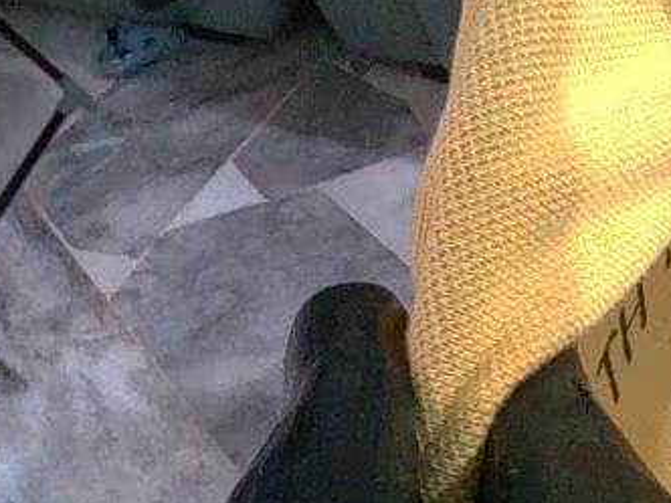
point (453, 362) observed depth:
3 inches
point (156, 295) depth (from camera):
42 inches
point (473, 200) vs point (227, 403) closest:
Point (473, 200)
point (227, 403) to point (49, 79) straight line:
24 inches
